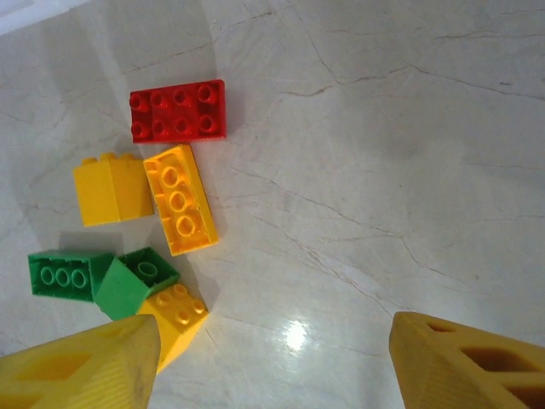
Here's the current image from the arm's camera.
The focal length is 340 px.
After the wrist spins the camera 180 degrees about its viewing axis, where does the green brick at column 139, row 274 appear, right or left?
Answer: Right.
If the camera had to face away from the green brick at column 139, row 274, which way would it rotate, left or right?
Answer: Right.
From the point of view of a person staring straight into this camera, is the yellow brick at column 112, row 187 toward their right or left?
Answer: Right.
